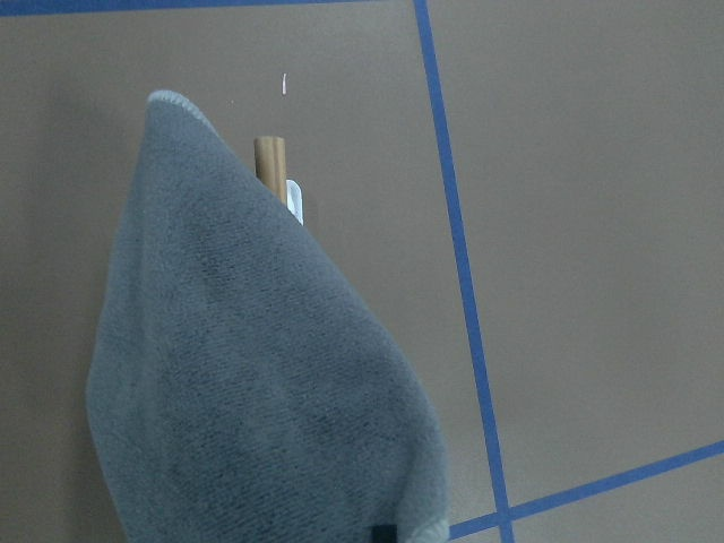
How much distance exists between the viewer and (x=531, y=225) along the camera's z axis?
1.348ft

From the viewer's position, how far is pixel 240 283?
21.3cm

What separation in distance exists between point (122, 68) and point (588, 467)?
44.8cm

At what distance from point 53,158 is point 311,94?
172 mm

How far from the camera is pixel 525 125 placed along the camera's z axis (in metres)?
0.412

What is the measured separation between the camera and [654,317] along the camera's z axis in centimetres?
43.7

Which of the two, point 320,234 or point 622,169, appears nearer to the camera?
point 320,234

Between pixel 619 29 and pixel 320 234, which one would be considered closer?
pixel 320 234

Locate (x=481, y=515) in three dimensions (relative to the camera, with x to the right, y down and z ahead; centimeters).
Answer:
(8.9, 18.0, 39.3)

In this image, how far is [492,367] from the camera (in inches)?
15.73

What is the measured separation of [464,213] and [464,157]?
0.042 metres

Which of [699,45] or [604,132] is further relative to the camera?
[699,45]

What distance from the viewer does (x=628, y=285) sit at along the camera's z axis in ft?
1.415

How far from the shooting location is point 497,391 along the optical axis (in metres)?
0.400

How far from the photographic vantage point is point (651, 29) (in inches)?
17.54

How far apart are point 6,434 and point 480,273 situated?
33.2cm

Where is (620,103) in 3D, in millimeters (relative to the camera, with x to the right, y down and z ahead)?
(214, -142, 435)

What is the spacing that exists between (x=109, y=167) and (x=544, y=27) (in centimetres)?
34.4

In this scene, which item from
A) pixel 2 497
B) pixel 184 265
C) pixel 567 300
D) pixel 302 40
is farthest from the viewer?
pixel 567 300

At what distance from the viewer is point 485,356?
39.8cm

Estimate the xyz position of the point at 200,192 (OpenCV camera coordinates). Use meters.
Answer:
(-0.071, -0.036, 0.230)

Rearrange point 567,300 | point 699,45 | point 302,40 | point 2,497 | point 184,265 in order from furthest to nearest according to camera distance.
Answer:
point 699,45 > point 567,300 > point 302,40 > point 2,497 > point 184,265

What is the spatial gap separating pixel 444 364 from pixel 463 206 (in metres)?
0.120
